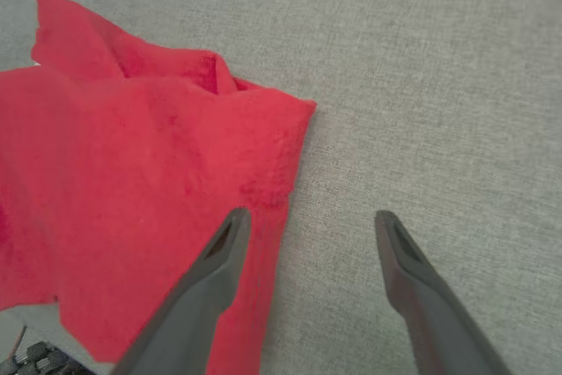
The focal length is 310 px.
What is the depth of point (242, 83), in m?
0.167
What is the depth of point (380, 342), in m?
0.141
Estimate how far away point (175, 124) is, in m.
0.144
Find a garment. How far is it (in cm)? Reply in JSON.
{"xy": [109, 145], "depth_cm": 14.8}
